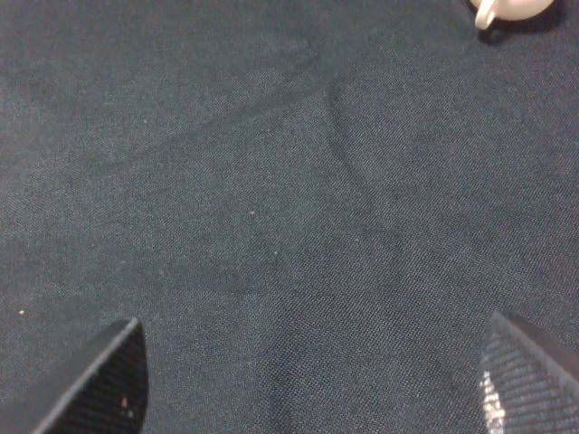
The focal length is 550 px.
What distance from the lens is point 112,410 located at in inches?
4.66

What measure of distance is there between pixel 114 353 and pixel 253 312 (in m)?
0.186

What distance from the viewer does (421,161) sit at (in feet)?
1.160

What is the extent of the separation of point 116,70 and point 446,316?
28.5cm

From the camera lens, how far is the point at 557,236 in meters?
0.323

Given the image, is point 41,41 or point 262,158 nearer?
point 262,158

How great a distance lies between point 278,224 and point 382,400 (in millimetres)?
116

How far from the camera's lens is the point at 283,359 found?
0.950 ft

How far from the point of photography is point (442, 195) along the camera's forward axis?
0.340m

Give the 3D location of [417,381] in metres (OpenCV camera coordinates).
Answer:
(0.066, 0.085, 0.282)

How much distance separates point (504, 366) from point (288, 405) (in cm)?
16.1

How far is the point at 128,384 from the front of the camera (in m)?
0.127

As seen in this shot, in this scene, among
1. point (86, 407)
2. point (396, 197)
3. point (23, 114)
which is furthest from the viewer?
point (23, 114)

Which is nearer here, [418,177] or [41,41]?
[418,177]

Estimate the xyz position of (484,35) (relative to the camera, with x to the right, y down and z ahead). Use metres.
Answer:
(0.144, -0.131, 0.408)

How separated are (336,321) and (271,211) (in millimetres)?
80

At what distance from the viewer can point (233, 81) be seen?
1.303ft

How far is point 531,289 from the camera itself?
12.09 inches

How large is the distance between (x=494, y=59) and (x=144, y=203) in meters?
0.262

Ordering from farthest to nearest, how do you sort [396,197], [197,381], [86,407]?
[396,197]
[197,381]
[86,407]

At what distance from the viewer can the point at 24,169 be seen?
36.3 centimetres

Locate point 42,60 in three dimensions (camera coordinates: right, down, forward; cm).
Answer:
(-18.6, -11.6, 42.0)
